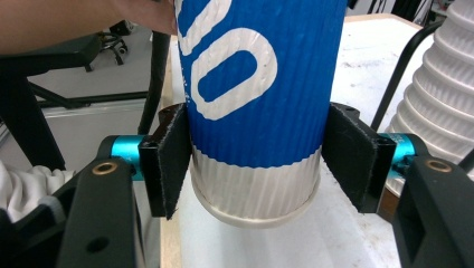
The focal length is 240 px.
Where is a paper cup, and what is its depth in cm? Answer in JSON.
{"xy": [258, 45], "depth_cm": 7.2}
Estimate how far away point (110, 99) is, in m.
1.404
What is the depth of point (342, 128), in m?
0.088
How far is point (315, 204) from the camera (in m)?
0.207
